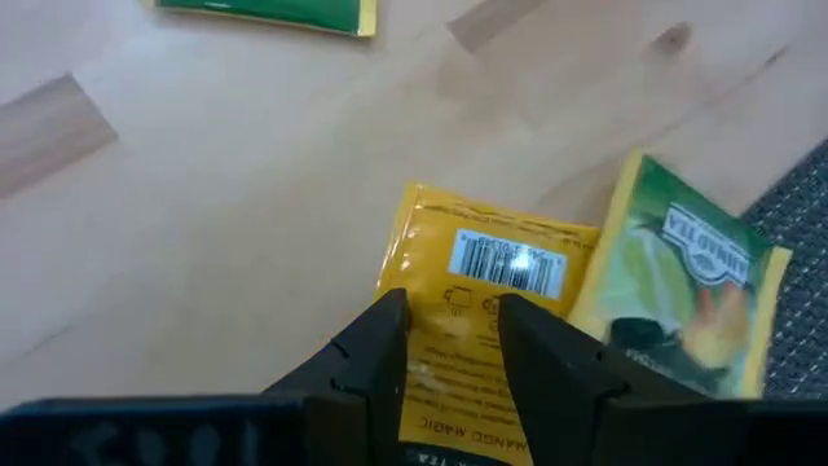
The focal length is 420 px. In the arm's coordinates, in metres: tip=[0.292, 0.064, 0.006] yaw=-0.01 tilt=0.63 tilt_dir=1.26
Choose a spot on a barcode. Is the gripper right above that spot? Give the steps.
Barcode: pixel (498, 264)
Going straight down, the gripper lands at: (456, 310)
Gap right in the picture ≈ 0.009 m
Gap up in the picture ≈ 0.011 m
Picture right, in the arm's axes = (cos(yaw), sin(yaw)) = (cos(-0.01), sin(-0.01)) = (1.000, -0.010)
Picture up, in the arm's axes = (-sin(yaw), cos(yaw)) = (0.010, 1.000)
Move = gap right × picture right + gap up × picture up = 0.009 × (1.000, -0.010) + 0.011 × (0.010, 1.000) = (0.009, 0.011) m
Target = tip + move = (0.292, 0.064) + (0.009, 0.011) = (0.301, 0.075) m
Distance to move = √(0.009² + 0.011²) = 0.014 m
Lined up (within 0.02 m)? 0.014 < 0.02, so yes
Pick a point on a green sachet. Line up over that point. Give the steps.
Green sachet: pixel (679, 280)
Going straight down, the gripper lands at: (456, 310)
Gap right in the picture ≈ 0.061 m
Gap up in the picture ≈ 0.009 m
Picture right, in the arm's axes = (cos(yaw), sin(yaw)) = (cos(-0.01), sin(-0.01)) = (1.000, -0.010)
Picture up, in the arm's axes = (-sin(yaw), cos(yaw)) = (0.010, 1.000)
Move = gap right × picture right + gap up × picture up = 0.061 × (1.000, -0.010) + 0.009 × (0.010, 1.000) = (0.061, 0.008) m
Target = tip + move = (0.292, 0.064) + (0.061, 0.008) = (0.353, 0.072) m
Distance to move = √(0.061² + 0.008²) = 0.062 m
Lined up before moving (within 0.02 m)? 0.062 ≥ 0.02, so no
